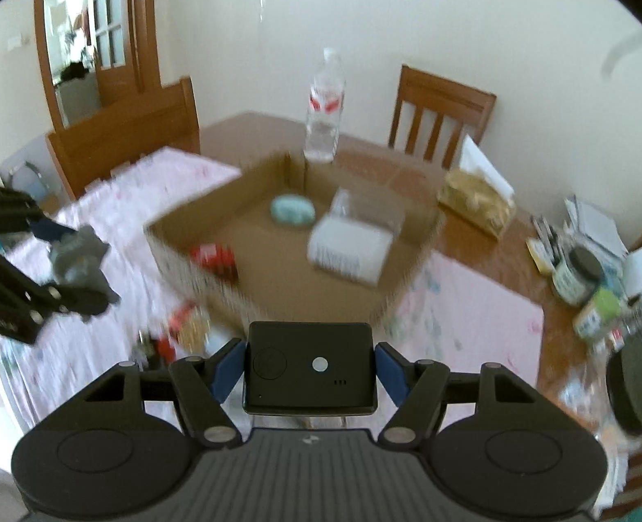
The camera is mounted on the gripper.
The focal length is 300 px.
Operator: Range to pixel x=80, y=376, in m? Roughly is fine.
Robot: 0.23 m
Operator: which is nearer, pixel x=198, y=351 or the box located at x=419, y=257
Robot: pixel x=198, y=351
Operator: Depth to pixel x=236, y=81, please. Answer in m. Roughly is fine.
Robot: 1.44 m
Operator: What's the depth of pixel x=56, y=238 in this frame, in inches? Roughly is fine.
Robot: 6 in
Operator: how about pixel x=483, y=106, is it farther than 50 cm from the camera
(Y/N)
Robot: Y
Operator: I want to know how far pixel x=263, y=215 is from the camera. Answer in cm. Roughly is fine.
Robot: 41 cm
